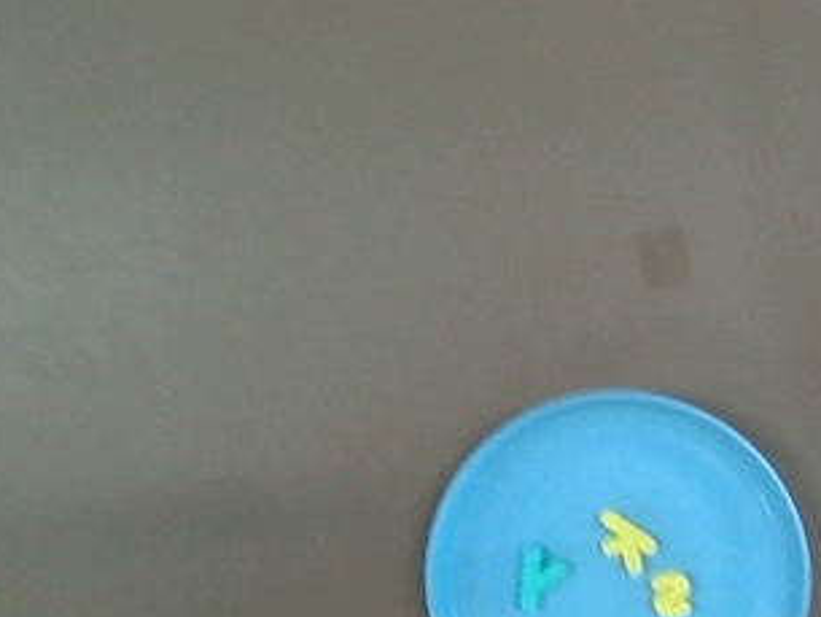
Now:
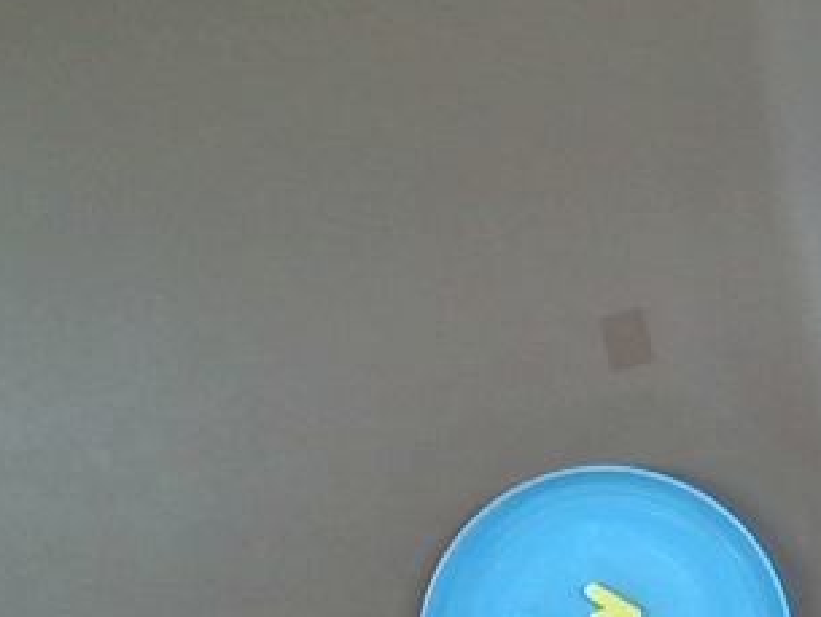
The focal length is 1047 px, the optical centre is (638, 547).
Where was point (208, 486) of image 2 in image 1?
[210, 380]
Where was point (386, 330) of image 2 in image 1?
[407, 226]
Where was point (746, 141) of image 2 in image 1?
[808, 49]
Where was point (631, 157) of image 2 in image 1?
[682, 56]
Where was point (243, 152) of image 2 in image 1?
[258, 14]
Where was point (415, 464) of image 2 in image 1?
[431, 373]
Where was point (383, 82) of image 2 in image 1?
out of view
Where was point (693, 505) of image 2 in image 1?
[719, 438]
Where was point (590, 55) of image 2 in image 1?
out of view
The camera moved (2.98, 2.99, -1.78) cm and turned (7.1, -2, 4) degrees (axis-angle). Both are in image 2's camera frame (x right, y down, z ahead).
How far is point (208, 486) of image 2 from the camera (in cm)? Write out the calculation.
Match in image 1: (210, 380)
Lens distortion: small
Corrected for the turn = (210, 380) rotated by (-7.1, 2, -4) degrees = (250, 541)
Shift in y = 541 - 486 = 55 px
Pixels from centre = 541 - 547 = -6 px
Depth = (focal length * move down - pixels from centre * move ahead) / shift = (1047 * 2.99 - (-6) * (-1.78)) / 55 = (3130.53 - 10.68) / 55 = 3119.85 / 55 = 56.7 cm
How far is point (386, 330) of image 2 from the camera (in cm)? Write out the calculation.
Match in image 1: (407, 226)
Lens distortion: small
Corrected for the turn = (407, 226) rotated by (-7.1, 2, -4) degrees = (434, 380)
Shift in y = 380 - 330 = 50 px
Pixels from centre = 380 - 547 = -167 px
Depth = (focal length * move down - pixels from centre * move ahead) / shift = (1047 * 2.99 - (-167) * (-1.78)) / 50 = (3130.53 - 297.26) / 50 = 2833.27 / 50 = 56.7 cm
